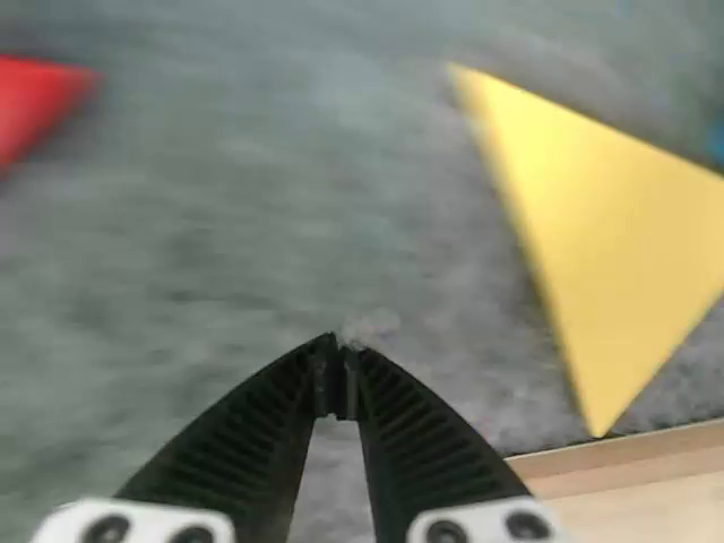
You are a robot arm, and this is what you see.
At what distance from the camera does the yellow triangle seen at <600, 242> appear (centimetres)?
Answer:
around 12.8 centimetres
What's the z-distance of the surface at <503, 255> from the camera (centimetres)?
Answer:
around 13.2 centimetres
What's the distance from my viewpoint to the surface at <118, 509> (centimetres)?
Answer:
around 7.3 centimetres
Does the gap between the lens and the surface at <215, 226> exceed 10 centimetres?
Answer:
yes
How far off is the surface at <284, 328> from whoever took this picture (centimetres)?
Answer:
around 14.2 centimetres
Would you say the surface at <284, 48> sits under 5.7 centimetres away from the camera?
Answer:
no
